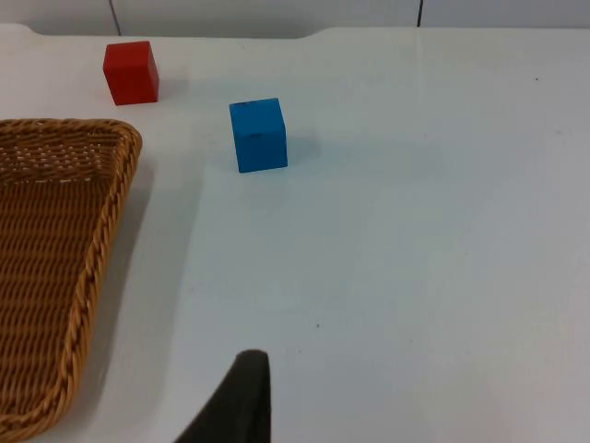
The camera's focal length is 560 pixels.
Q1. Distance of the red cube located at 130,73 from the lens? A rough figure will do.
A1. 62 centimetres

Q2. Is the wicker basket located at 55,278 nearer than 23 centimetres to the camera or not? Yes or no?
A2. no

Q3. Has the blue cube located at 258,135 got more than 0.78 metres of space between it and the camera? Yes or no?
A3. no

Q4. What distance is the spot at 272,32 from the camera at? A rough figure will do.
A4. 76 centimetres

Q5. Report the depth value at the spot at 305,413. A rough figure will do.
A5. 40 centimetres

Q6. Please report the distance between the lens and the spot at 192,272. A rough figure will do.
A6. 49 centimetres

